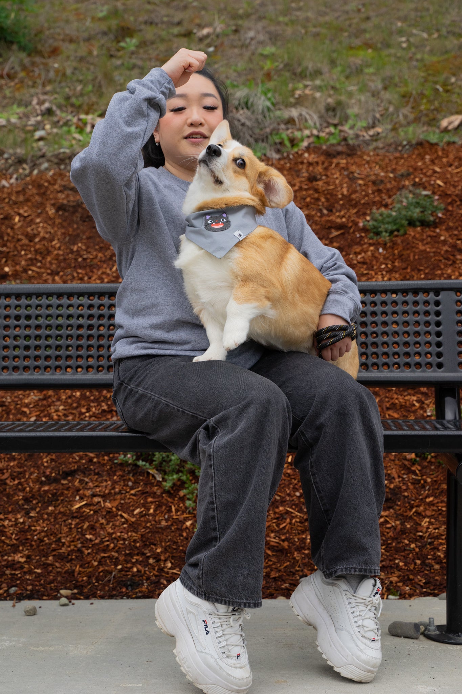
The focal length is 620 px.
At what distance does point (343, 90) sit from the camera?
6.30 meters

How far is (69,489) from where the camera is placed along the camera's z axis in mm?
3234

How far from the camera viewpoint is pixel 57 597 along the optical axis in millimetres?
2670

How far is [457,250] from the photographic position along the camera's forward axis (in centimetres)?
429

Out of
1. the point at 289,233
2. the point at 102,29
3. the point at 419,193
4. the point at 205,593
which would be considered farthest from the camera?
the point at 102,29

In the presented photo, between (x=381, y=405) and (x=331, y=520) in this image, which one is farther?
(x=381, y=405)

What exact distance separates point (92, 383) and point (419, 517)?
1.75m

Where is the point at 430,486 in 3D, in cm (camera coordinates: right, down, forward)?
(103, 73, 322)

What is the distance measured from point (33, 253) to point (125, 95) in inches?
117

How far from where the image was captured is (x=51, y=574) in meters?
2.80

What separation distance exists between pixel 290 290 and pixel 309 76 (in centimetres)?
561

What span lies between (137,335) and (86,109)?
5.37m

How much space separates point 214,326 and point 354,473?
2.30 feet

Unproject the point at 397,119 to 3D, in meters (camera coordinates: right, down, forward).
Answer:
(1.60, -2.18, 5.94)

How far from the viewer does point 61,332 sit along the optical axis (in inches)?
104

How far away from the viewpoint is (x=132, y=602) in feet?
8.11

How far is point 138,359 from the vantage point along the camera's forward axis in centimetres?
205

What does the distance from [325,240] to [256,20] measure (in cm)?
548

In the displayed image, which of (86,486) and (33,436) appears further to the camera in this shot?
(86,486)

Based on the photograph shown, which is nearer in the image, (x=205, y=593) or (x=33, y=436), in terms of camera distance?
(x=205, y=593)

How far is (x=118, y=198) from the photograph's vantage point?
1973 mm

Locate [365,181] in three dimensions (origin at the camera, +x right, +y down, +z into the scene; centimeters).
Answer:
(109, -133, 500)

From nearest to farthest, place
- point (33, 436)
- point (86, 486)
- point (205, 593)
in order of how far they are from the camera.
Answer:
point (205, 593) → point (33, 436) → point (86, 486)
